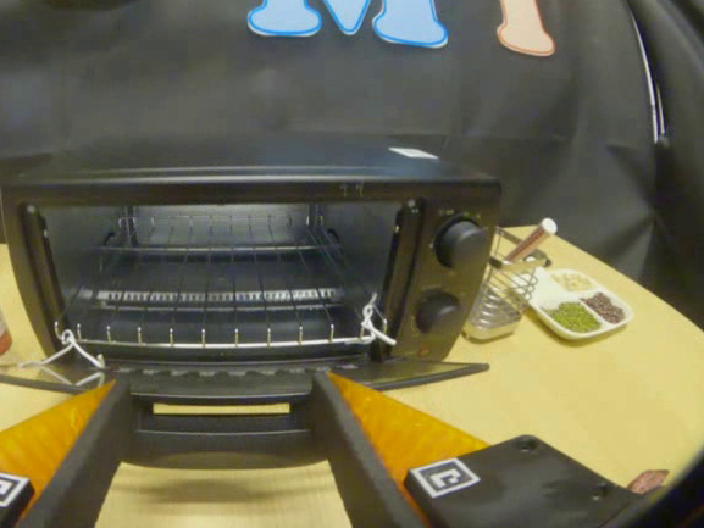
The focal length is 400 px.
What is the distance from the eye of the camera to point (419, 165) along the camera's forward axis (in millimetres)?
304

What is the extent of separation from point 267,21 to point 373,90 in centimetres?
21.2

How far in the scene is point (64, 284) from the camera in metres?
0.242

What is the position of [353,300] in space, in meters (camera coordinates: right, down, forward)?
(0.002, 0.041, 0.386)

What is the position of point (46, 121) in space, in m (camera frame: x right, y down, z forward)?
(-0.444, -0.242, 0.413)

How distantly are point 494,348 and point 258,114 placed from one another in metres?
0.489

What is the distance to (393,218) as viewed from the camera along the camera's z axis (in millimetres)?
289

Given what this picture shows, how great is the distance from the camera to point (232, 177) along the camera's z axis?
8.53 inches

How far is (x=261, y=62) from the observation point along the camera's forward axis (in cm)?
50.4

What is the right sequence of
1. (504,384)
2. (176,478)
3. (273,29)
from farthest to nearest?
(273,29), (504,384), (176,478)

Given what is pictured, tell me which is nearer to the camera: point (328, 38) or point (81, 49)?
point (81, 49)

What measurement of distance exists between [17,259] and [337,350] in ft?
0.889

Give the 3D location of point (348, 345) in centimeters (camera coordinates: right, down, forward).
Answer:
(0.0, 8.0, 33.8)

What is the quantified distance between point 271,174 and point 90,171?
12.3cm

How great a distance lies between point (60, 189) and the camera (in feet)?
0.608

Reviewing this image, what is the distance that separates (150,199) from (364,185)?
0.134 metres

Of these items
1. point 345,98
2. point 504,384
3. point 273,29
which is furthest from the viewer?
point 345,98

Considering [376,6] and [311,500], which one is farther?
[376,6]

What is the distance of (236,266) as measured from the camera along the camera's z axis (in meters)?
0.453

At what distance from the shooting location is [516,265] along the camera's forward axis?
379 millimetres

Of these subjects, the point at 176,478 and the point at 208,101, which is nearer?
the point at 176,478

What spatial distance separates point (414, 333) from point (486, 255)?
0.091 m

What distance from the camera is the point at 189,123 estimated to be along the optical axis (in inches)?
19.95
